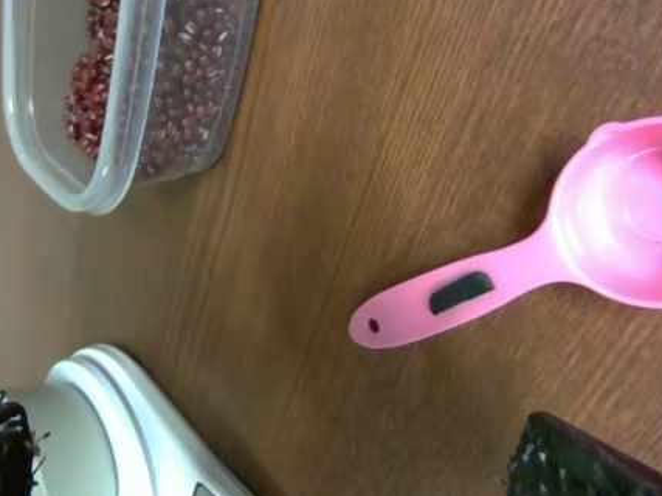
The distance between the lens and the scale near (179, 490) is 295 millimetres.
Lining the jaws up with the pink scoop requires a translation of 103 millimetres right and 18 millimetres up.
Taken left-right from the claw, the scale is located 60 millimetres left.
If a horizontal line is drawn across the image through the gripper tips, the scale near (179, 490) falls below it.
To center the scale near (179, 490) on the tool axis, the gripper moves 60 millimetres left and 180 millimetres down.
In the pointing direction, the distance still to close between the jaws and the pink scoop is 54 millimetres.
